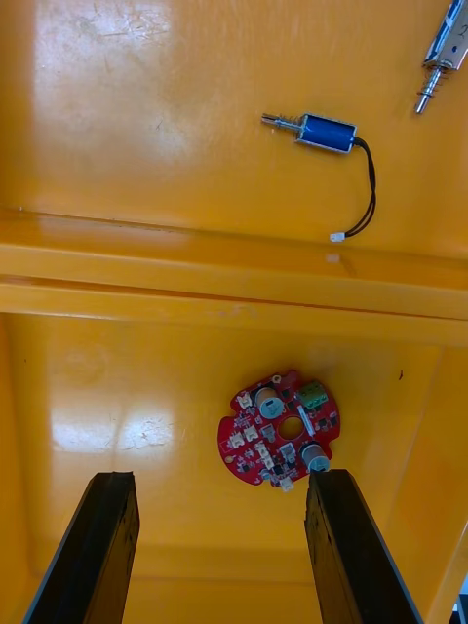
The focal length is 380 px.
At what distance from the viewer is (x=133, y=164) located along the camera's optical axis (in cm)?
22.2

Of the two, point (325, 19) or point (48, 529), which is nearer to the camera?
point (325, 19)

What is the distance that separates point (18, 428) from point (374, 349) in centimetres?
26.3

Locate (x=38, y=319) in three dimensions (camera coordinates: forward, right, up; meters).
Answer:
(0.251, -0.122, -0.011)

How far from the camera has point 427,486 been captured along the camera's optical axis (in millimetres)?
276

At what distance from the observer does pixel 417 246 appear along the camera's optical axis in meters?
0.24

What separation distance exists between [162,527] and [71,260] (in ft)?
0.81

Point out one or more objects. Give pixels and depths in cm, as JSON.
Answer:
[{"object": "black lead", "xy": [327, 132], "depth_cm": 20.8}]

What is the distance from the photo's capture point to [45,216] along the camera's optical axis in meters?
0.23

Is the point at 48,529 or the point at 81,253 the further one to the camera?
the point at 48,529

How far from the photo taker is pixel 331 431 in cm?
28.3

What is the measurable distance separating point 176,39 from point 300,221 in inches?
4.75

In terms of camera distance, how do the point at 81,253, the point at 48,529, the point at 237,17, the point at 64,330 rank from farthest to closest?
the point at 48,529
the point at 64,330
the point at 237,17
the point at 81,253

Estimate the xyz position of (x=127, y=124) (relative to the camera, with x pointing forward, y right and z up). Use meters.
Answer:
(0.215, -0.055, 0.101)

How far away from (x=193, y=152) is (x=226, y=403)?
0.556 feet

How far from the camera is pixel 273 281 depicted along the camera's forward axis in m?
0.18

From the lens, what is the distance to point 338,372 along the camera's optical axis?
0.27 meters

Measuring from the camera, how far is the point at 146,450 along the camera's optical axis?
11.34 inches
